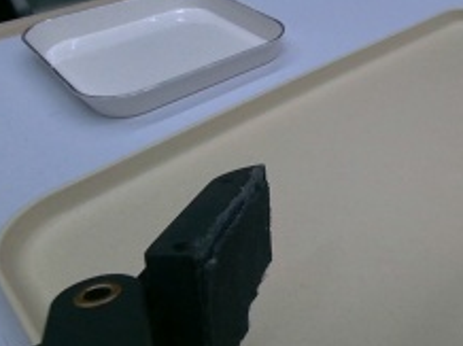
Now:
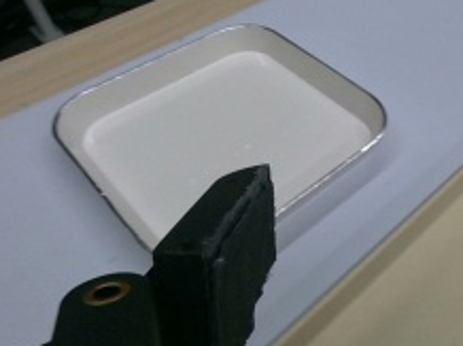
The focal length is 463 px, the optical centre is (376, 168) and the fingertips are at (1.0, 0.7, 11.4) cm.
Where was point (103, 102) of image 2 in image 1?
[64, 30]
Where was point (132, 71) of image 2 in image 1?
[91, 10]
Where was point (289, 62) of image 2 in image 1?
[222, 12]
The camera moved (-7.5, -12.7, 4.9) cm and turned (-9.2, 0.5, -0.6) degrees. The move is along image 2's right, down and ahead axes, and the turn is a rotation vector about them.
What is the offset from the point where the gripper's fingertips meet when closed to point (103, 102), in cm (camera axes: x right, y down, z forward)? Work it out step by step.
Same point in image 1: (64, 30)
Lens distortion: small
With the camera's turn undone = (64, 30) rotated by (9.2, -0.5, 0.6) degrees = (39, -61)
Disparity in y = -61 − 102 = -163 px
Pixels from centre = -61 − 168 = -229 px
Depth = (focal length × move down − pixels from centre × move ahead) / disparity = (463 × (-12.7) − (-229) × 4.9) / (-163) = (-5880.1 − (-1122.1)) / (-163) = -4758 / (-163) = 29.2 cm
Right of the camera ≈ -17.4 cm
Down from the camera ≈ -4.2 cm
Offset = (right, down, depth) − fingertips = (-17.4, -4.2, 29.2) − (1.0, 0.7, 11.4) = (-18.4, -4.9, 17.8) cm
Between the fingers? no
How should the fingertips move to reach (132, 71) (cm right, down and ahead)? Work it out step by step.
Same point in image 1: (91, 10)
Lens distortion: small
With the camera's turn undone = (91, 10) rotated by (9.2, -0.5, 0.6) degrees = (66, -83)
Disparity in y = -83 − 71 = -154 px
Pixels from centre = -83 − 168 = -251 px
Depth = (focal length × move down − pixels from centre × move ahead) / disparity = (463 × (-12.7) − (-251) × 4.9) / (-154) = (-5880.1 − (-1229.9)) / (-154) = -4650.2 / (-154) = 30.2 cm
Right of the camera = (x − centre x) × depth / focal length = (132 − 376) × 30.2 / 463 = -15.9 cm
Down from the camera = (y − centre y) × depth / focal length = (71 − 168) × 30.2 / 463 = -6.3 cm
Offset = (right, down, depth) − fingertips = (-15.9, -6.3, 30.2) − (1.0, 0.7, 11.4) = (-16.9, -7.0, 18.8) cm
Between the fingers? no
